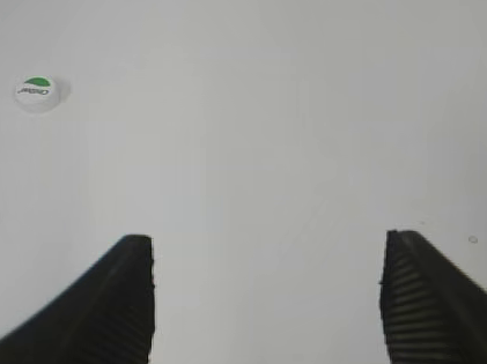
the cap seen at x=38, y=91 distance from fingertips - 394mm
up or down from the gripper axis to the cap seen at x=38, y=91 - down
